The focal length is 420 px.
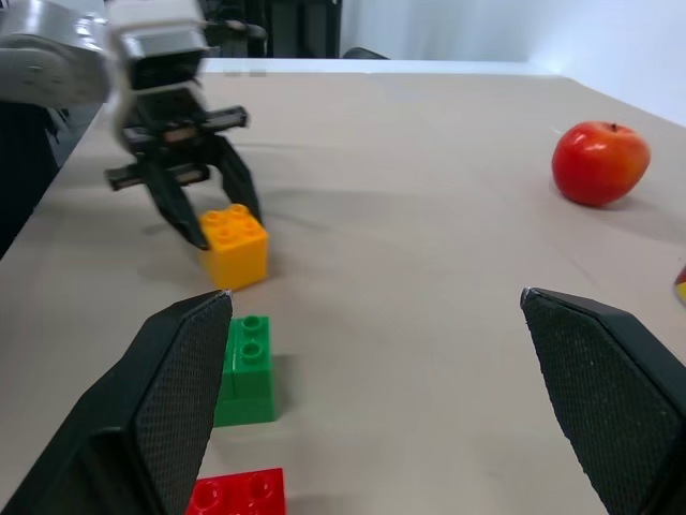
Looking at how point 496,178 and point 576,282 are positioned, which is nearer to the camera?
point 576,282

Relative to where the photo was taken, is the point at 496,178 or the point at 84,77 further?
the point at 496,178

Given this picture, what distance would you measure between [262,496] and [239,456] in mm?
54

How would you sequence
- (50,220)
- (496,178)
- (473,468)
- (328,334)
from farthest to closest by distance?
1. (496,178)
2. (50,220)
3. (328,334)
4. (473,468)

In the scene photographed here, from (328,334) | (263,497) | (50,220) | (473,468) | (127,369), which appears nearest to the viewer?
(127,369)

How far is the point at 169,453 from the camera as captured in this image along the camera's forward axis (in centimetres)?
6.6

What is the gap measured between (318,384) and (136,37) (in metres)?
0.203

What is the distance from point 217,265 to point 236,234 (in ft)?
0.071

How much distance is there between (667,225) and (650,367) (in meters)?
0.396

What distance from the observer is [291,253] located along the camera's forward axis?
0.985ft

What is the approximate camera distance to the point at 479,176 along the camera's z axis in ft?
1.408

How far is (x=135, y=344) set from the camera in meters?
0.070

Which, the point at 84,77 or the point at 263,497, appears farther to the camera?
the point at 84,77

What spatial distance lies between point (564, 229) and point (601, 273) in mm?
57

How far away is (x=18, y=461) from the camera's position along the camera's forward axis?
17.8 cm

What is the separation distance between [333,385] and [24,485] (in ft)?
0.574

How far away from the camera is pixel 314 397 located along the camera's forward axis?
0.213 m

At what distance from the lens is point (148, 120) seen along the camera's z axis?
0.835 ft

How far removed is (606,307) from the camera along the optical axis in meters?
0.081

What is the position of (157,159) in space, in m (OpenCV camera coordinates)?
(-0.114, -0.061, 0.268)

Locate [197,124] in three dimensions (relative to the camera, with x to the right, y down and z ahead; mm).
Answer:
(-89, -83, 269)

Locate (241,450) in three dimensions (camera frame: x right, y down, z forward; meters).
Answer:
(-0.043, 0.087, 0.189)

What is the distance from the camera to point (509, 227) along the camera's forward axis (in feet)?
1.163
